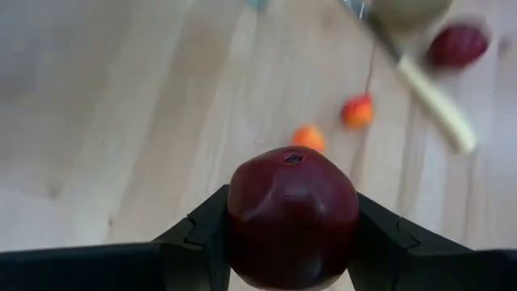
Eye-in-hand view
Prompt: Tell me if the small orange fruit at pixel (x=358, y=109) would slide into a 6 centimeters opening without touching the sides. (Y/N)
Response: Y

